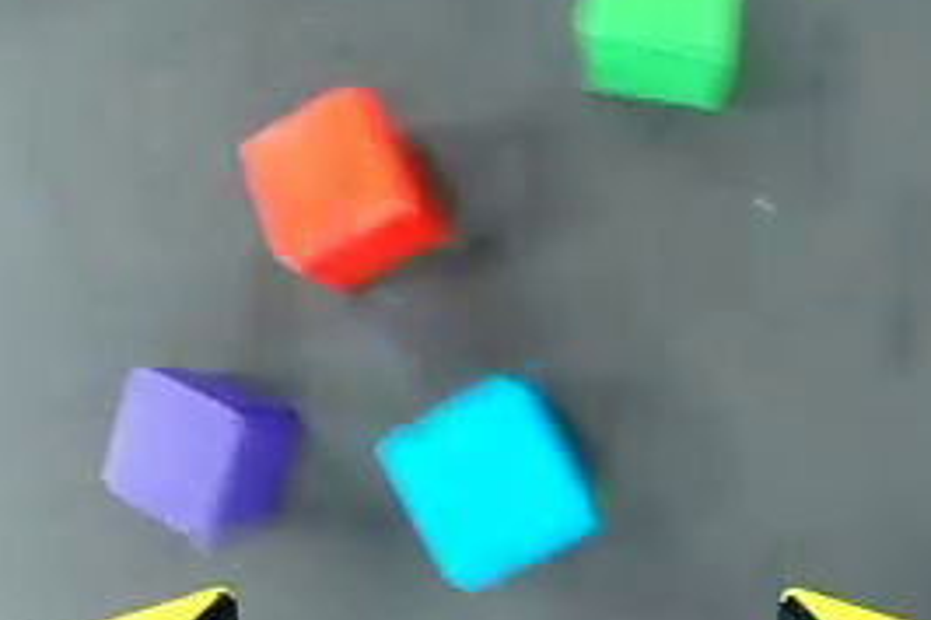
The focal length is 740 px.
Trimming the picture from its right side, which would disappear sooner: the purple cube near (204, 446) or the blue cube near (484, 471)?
the blue cube
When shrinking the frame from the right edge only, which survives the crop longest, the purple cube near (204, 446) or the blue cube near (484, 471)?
the purple cube
